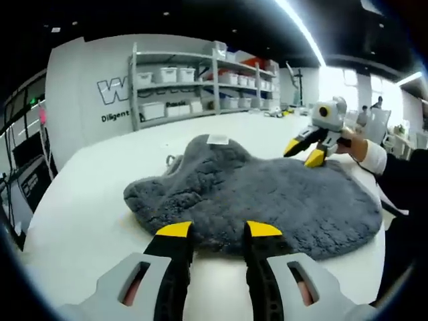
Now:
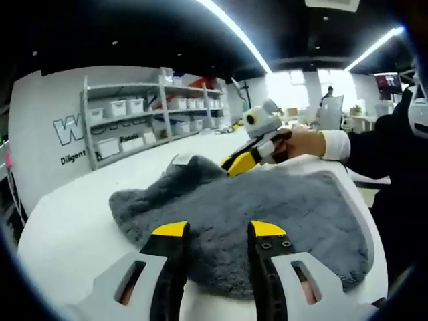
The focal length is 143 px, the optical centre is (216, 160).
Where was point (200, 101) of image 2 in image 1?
[252, 80]
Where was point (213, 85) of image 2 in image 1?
[266, 66]
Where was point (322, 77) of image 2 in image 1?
[374, 84]
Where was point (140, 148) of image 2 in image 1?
[186, 116]
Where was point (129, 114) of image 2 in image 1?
[178, 82]
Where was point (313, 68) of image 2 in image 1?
[367, 73]
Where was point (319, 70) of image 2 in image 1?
[372, 76]
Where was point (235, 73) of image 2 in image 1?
[290, 59]
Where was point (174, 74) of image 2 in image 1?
[228, 49]
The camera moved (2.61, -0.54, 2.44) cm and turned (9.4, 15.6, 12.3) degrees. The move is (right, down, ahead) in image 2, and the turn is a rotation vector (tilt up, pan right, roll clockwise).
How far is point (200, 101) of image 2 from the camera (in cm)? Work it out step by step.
Match in image 1: (252, 80)
Lens distortion: too large to triangulate
Depth ≈ 353.5 cm
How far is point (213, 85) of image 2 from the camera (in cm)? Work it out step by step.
Match in image 1: (266, 66)
Lens distortion: too large to triangulate
Depth ≈ 458.1 cm
